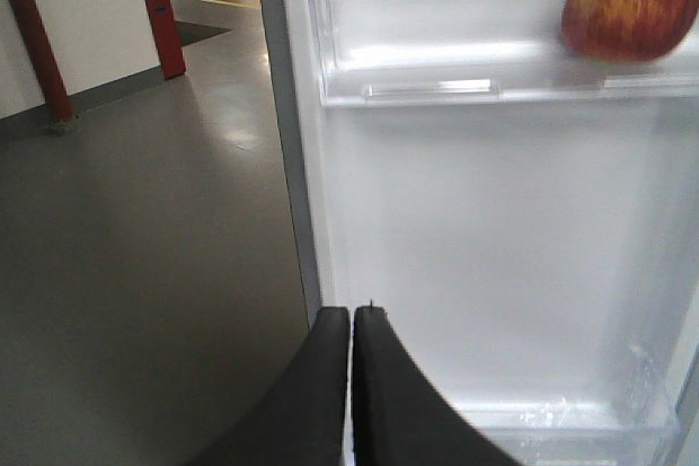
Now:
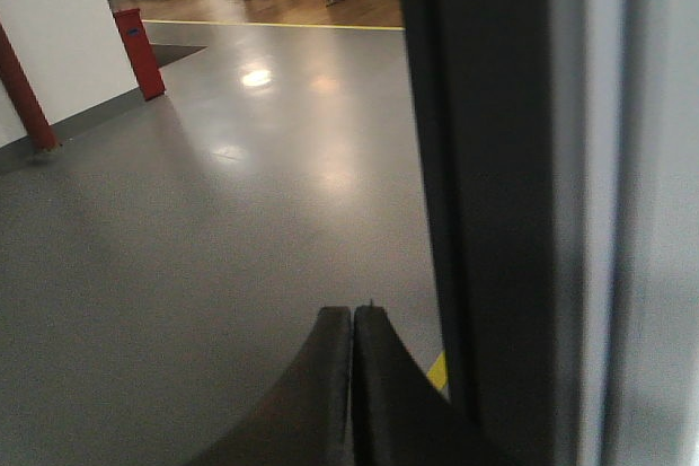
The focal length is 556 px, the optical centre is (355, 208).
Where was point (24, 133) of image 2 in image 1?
[42, 101]
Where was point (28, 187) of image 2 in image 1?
[42, 156]
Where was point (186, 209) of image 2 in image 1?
[194, 196]
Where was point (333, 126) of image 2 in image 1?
hidden
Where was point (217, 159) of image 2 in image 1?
[230, 148]
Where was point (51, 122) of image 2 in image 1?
[70, 92]
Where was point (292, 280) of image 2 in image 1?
[290, 282]
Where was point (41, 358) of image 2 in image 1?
[39, 332]
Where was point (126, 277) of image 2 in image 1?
[129, 259]
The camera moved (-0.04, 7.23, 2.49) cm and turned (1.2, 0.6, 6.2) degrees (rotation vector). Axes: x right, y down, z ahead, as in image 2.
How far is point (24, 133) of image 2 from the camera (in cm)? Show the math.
In image 1: (42, 101)
Lens distortion: small
Corrected for the turn = (42, 101) rotated by (-1.2, -0.6, -6.2) degrees = (26, 147)
Disparity in y = 147 - 133 = 14 px
Pixels from centre = 147 - 208 = -61 px
Depth = (focal length * move down - pixels from centre * move ahead) / disparity = (556 * 7.23 - (-61) * 2.49) / 14 = (4019.88 - (-151.89)) / 14 = 4171.77 / 14 = 298.0 cm
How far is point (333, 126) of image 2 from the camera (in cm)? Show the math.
In image 1: hidden, so can't triangulate
Depth by eye ≈ 280.0 cm
